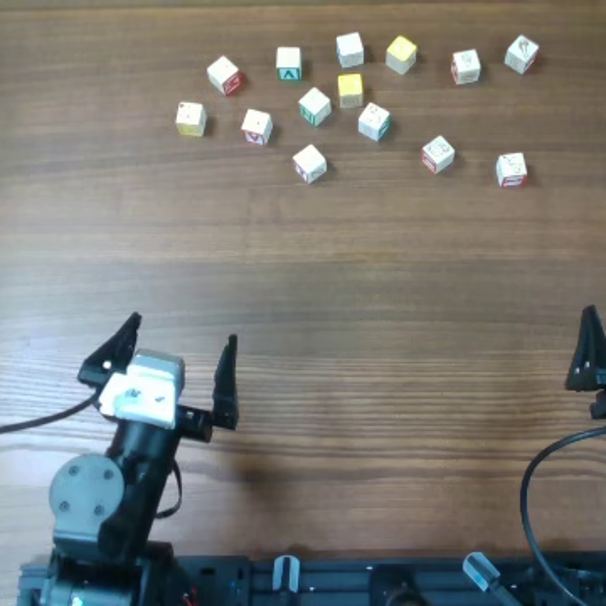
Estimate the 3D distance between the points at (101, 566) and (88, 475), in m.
0.103
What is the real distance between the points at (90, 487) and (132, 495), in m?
0.035
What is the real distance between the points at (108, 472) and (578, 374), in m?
0.423
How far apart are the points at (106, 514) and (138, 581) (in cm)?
8.8
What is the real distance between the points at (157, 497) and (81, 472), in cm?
9.9
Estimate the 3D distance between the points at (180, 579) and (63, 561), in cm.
13.5
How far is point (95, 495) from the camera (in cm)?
58.2
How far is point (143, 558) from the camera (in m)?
0.640
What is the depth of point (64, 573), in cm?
62.9
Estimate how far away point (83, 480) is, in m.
0.587
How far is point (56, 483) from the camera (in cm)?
58.6
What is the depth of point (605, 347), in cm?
69.2
